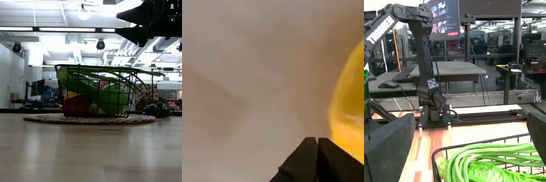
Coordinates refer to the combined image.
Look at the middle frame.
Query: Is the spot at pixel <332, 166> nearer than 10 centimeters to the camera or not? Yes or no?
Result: yes
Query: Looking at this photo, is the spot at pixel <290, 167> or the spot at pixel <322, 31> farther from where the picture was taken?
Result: the spot at pixel <322, 31>
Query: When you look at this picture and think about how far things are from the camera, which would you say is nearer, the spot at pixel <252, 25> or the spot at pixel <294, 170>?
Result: the spot at pixel <294, 170>
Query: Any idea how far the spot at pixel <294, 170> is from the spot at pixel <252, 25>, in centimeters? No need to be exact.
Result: 8 centimeters
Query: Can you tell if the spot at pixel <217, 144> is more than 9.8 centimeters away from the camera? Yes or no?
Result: yes
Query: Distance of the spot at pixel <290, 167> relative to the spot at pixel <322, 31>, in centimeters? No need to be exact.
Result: 9 centimeters
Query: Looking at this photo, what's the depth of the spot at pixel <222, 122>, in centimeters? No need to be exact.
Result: 14 centimeters
